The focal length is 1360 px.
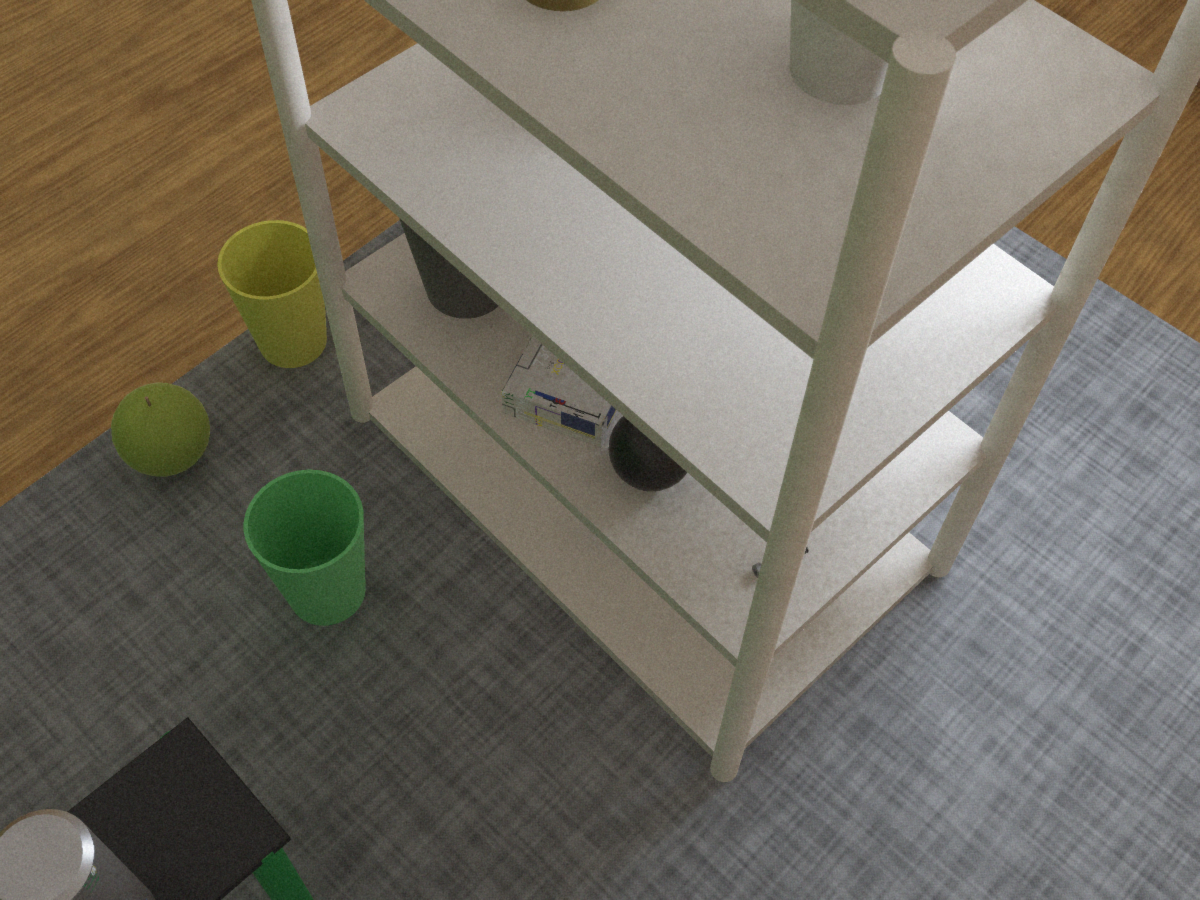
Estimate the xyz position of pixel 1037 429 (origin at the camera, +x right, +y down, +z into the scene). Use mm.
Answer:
(370, -17, 1150)

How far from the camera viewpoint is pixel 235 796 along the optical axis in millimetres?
817

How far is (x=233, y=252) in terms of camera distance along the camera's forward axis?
1.111m

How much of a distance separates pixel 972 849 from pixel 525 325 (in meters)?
0.497

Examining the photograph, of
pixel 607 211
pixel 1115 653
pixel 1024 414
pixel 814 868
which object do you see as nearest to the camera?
pixel 607 211

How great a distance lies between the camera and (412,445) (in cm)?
111.6

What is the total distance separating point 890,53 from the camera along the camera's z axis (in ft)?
1.443

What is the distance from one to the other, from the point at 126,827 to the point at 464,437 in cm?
42.7

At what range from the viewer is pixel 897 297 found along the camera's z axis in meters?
0.583

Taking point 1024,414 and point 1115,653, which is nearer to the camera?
point 1024,414

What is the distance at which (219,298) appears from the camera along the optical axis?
197.5 cm

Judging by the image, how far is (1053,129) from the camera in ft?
2.100

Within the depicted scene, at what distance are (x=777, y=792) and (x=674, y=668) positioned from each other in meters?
0.116

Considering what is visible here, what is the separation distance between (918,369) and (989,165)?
0.162 meters

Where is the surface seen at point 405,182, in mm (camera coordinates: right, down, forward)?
(-119, -164, 834)

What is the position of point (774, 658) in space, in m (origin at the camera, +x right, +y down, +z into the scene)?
(0.131, 0.156, 1.020)

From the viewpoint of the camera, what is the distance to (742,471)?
72.6 cm

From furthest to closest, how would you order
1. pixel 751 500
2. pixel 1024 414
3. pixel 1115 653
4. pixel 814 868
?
1. pixel 1115 653
2. pixel 814 868
3. pixel 1024 414
4. pixel 751 500

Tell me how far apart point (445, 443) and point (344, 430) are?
0.294ft

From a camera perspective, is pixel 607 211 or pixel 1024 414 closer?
pixel 607 211

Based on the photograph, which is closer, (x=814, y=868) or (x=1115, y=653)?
(x=814, y=868)

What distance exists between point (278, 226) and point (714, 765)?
55.6 cm

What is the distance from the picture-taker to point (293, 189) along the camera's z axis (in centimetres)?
209.2
